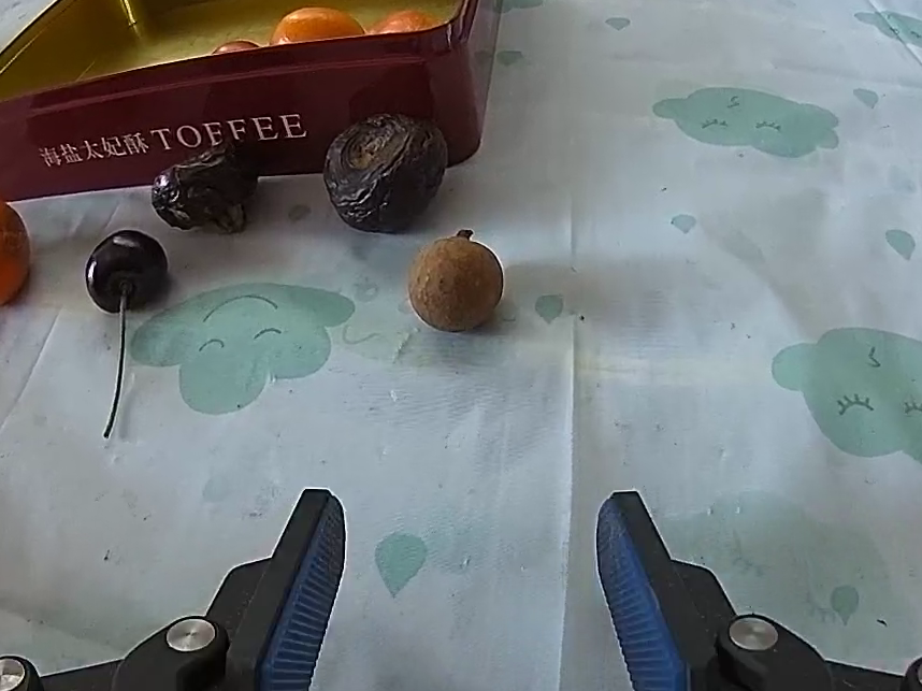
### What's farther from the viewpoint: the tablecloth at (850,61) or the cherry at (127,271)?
the tablecloth

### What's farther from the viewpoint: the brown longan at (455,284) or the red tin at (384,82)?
the red tin

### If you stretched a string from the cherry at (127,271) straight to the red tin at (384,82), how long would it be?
98 mm

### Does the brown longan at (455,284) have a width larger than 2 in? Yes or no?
no

